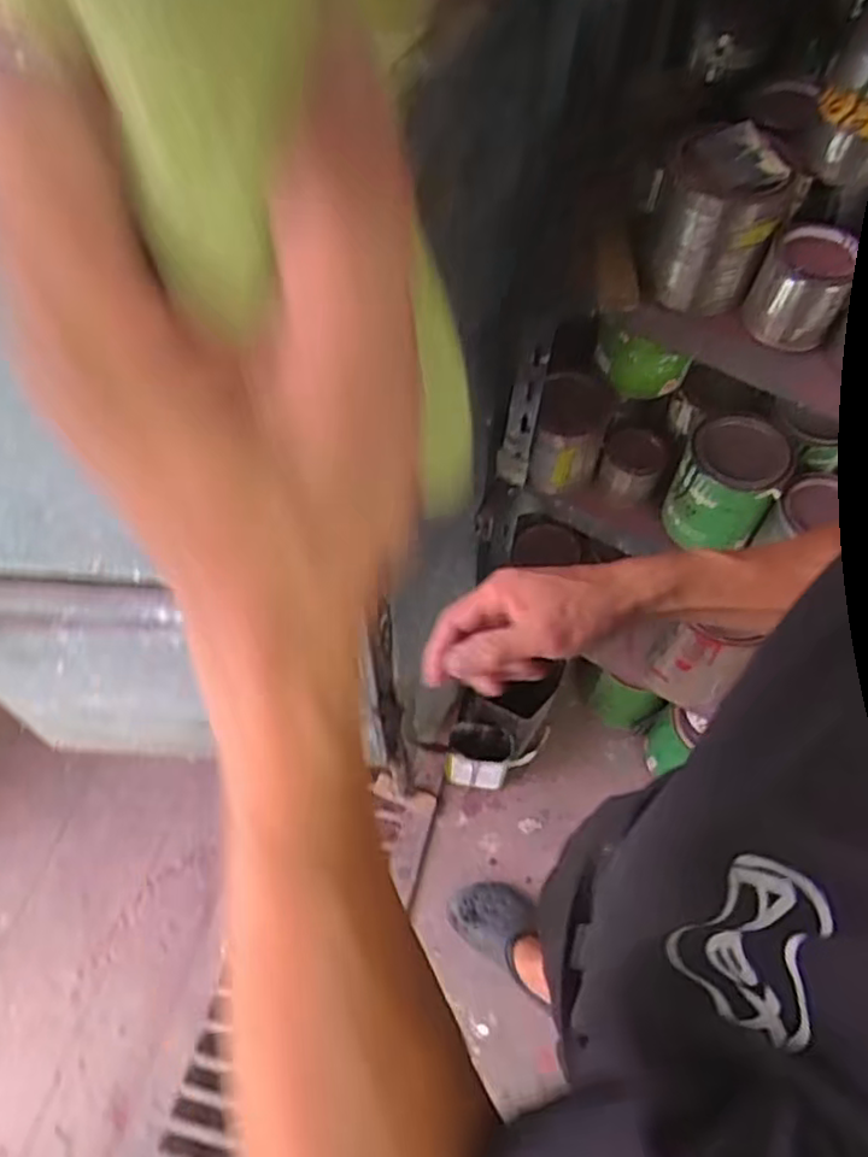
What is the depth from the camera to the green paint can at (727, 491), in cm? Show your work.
Edge pixels: (727, 415), (727, 550)
Actual size across the view: about 15.4 cm
Apparent size = 550 - 415 = 135 px
Focal length: about 790 px
Depth = focal length * actual size / apparent size = 790 * 15.4 / 135 = 90.1 cm
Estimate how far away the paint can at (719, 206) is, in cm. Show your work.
Edge pixels: (758, 128), (662, 307)
Actual size across the view: about 17.2 cm
Apparent size = sqrt((758 - 662)^2 + (307 - 128)^2) = 203 px
Depth = focal length * actual size / apparent size = 790 * 17.2 / 203 = 66.9 cm
